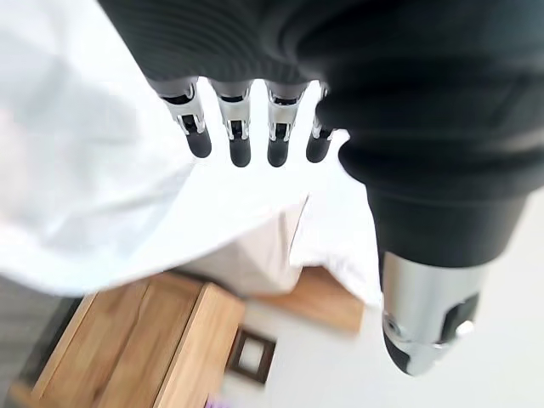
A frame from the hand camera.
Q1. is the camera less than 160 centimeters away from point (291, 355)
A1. Yep.

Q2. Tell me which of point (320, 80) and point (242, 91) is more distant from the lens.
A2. point (242, 91)

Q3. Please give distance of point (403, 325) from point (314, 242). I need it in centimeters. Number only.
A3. 58.7

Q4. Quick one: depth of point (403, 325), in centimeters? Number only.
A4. 7.9

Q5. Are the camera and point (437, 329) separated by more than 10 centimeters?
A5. Nope.

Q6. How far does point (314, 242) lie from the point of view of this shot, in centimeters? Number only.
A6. 66.3

